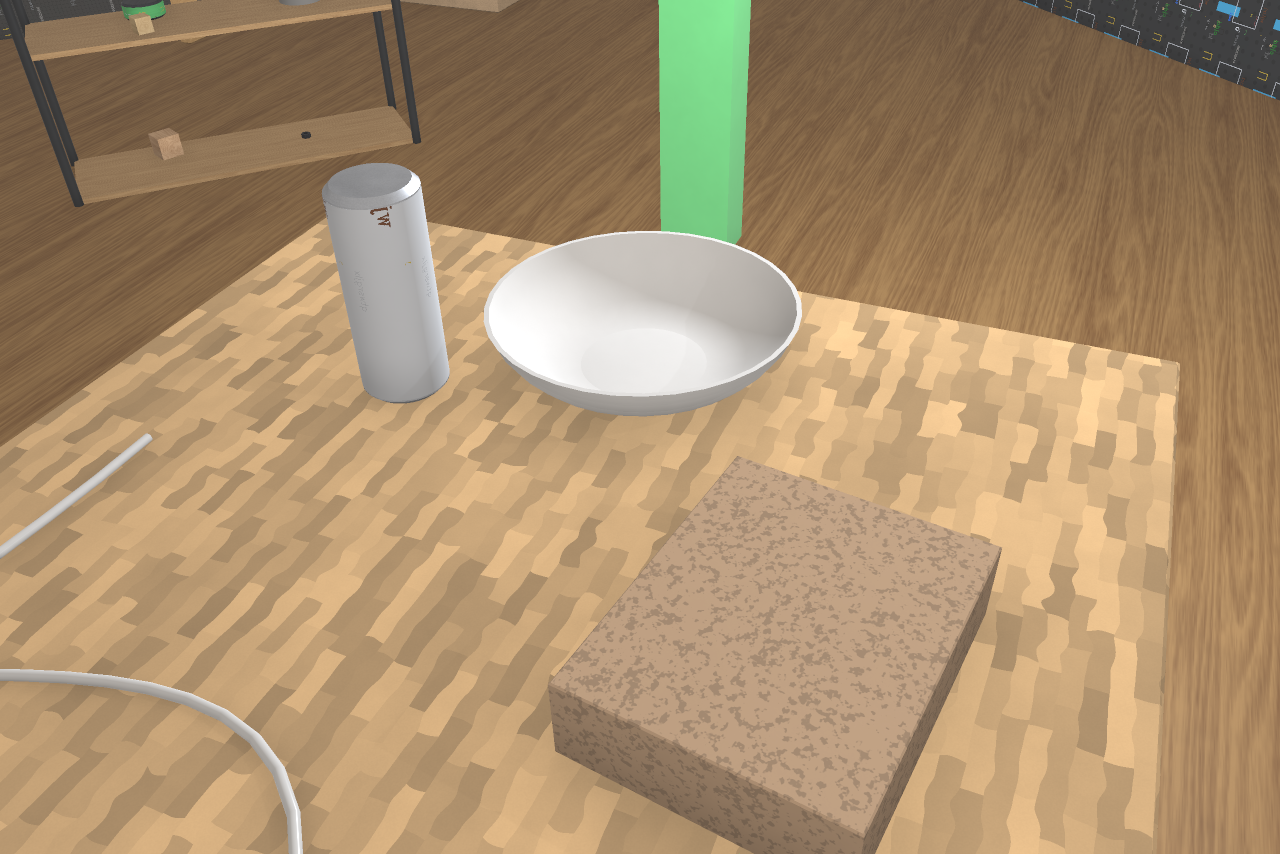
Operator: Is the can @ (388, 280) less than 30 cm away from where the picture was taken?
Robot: no
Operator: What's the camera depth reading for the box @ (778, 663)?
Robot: around 42.7 cm
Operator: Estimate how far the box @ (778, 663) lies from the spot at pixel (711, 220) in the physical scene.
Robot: around 169.6 cm
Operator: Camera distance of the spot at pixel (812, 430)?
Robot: around 61.9 cm
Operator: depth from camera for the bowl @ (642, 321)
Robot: around 70.8 cm
